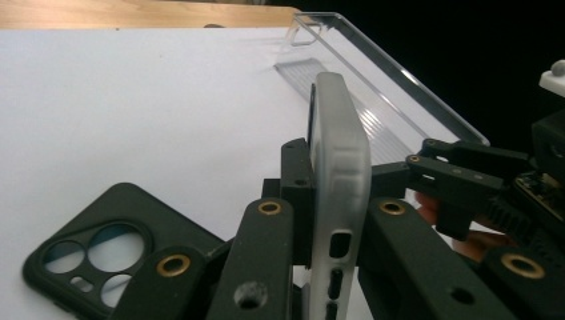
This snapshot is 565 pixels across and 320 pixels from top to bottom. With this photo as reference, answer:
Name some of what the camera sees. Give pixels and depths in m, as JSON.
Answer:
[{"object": "black phone case", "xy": [113, 248], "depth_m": 0.178}]

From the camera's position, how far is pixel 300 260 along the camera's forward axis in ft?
0.28

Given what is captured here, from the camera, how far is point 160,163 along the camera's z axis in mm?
232

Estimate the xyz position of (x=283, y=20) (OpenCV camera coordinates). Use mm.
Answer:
(1, -266, 550)

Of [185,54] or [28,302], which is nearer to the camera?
[28,302]

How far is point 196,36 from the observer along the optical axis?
1.192ft

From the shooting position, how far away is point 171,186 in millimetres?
223

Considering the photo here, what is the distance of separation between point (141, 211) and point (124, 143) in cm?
6.9

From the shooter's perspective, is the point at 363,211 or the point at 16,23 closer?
the point at 363,211

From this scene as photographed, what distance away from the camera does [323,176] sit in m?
0.07

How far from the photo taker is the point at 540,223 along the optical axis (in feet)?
0.42

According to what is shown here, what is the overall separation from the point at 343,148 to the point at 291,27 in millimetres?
321

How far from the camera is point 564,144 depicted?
120mm

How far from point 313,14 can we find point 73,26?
276 mm

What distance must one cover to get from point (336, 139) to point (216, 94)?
259 mm

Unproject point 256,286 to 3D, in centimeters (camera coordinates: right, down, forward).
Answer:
(-0.5, 2.2, 5.1)

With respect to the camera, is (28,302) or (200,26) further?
(200,26)

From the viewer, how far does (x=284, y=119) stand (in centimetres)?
32.9
